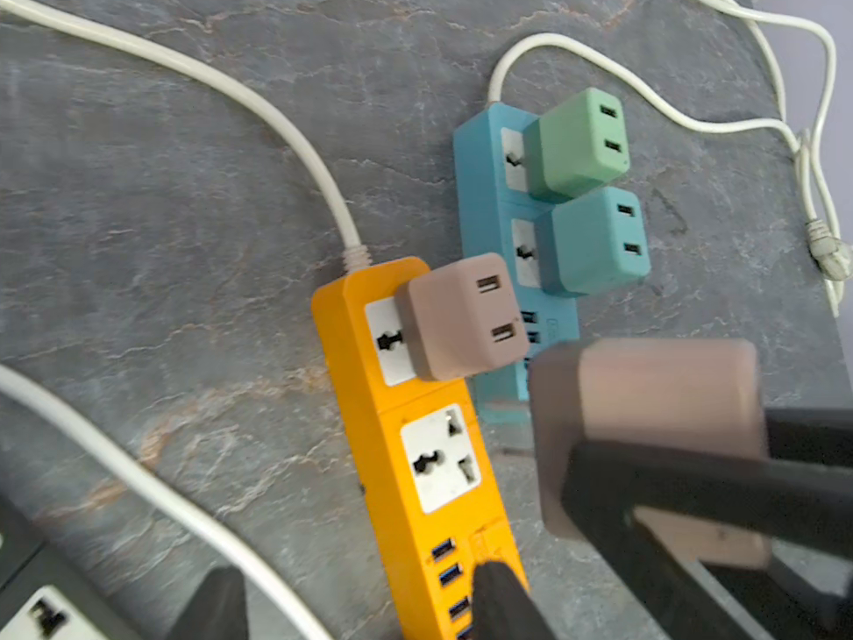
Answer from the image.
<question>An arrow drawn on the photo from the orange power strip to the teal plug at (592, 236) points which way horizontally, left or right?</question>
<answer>right</answer>
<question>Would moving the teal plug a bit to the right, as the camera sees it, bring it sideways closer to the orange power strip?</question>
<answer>no</answer>
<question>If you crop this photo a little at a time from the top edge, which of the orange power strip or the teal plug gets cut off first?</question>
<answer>the teal plug</answer>
